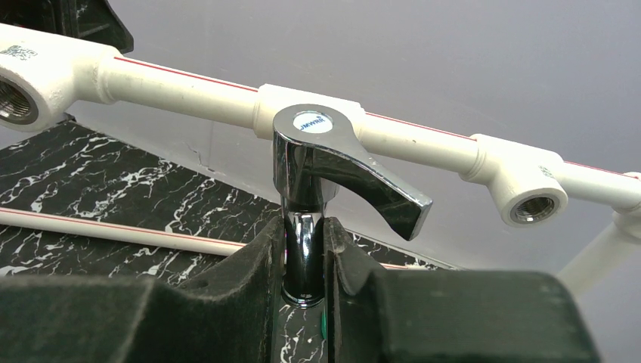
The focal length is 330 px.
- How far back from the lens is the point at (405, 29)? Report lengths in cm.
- Close to 50.2 centimetres.
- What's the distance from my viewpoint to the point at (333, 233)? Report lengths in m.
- 0.119 metres, roughly.
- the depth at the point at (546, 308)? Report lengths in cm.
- Roughly 3.2 centimetres from the viewpoint.
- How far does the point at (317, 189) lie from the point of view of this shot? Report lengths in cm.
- 12.1 centimetres from the camera.
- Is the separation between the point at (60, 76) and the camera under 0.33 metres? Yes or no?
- Yes
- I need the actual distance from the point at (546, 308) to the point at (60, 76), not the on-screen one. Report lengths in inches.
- About 8.6 inches.
